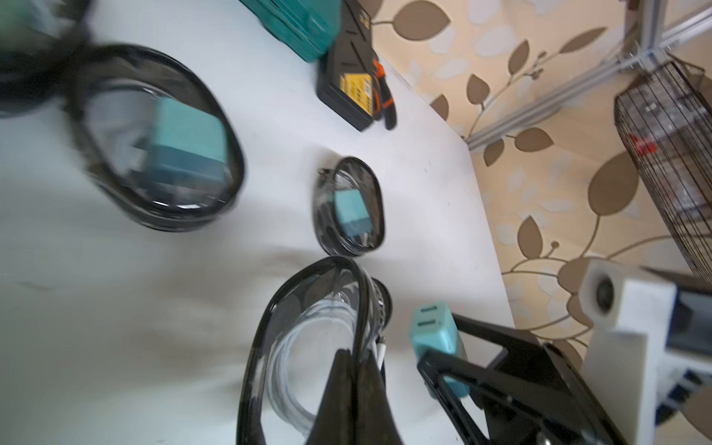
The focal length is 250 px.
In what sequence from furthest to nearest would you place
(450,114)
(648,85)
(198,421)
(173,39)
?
1. (450,114)
2. (648,85)
3. (173,39)
4. (198,421)

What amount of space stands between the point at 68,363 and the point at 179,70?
159 mm

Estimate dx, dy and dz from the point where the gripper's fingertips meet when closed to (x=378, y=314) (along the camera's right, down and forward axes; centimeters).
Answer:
(1.0, -1.3, 1.3)

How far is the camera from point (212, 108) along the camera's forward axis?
0.168m

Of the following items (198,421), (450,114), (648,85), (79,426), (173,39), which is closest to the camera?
(79,426)

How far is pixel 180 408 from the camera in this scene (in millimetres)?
142

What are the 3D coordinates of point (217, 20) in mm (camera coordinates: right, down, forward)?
(-132, -182, 239)

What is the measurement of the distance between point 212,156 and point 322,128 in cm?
16.5

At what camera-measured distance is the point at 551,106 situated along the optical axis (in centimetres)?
68.2

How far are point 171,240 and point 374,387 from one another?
157 millimetres

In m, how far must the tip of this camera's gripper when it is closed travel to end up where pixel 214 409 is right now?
0.119

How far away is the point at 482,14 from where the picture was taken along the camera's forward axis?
1.590 ft

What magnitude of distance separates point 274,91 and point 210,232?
164 millimetres

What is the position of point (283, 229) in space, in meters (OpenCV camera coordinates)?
(-0.064, 0.007, 0.224)

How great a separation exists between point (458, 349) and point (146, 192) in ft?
0.734

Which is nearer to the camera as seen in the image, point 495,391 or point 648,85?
point 495,391

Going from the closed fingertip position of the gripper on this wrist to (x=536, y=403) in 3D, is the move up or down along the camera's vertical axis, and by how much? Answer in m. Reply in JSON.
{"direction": "down", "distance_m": 0.048}

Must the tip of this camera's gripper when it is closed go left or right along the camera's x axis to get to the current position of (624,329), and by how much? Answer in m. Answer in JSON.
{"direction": "right", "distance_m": 0.152}

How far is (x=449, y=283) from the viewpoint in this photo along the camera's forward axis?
1.394 ft

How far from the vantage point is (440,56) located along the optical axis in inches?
21.76

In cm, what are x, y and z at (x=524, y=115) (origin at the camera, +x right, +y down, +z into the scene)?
(48.7, -28.7, 71.4)

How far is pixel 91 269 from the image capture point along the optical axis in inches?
5.25

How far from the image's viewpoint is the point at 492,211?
0.758 m

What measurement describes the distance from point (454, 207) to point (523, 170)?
1.129ft

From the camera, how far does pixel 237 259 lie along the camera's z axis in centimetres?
18.8

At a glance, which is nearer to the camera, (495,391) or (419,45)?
(495,391)

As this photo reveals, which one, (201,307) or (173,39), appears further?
(173,39)
